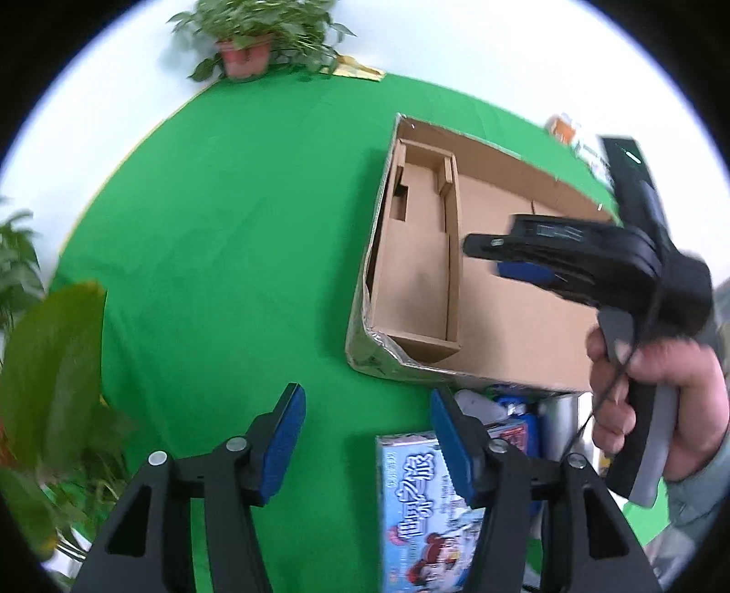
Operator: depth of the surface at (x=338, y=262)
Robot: 29.8 cm
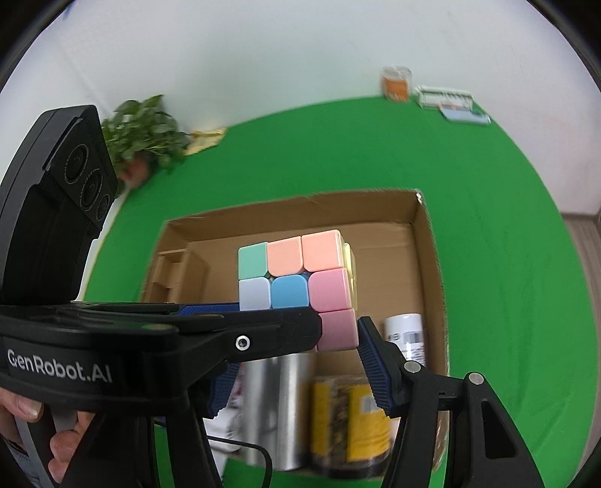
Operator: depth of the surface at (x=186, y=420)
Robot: 5.0 cm
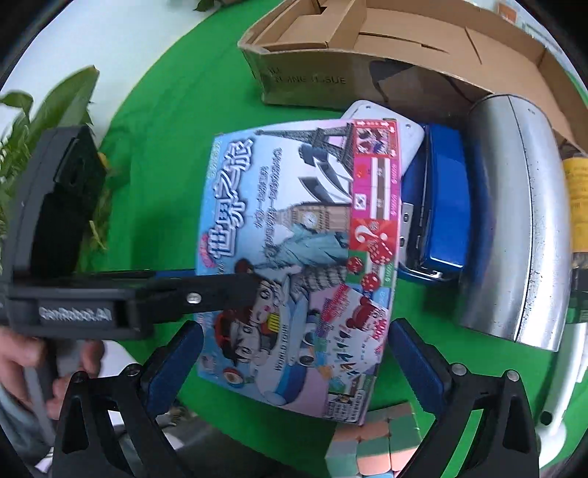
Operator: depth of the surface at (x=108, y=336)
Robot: 5.7 cm
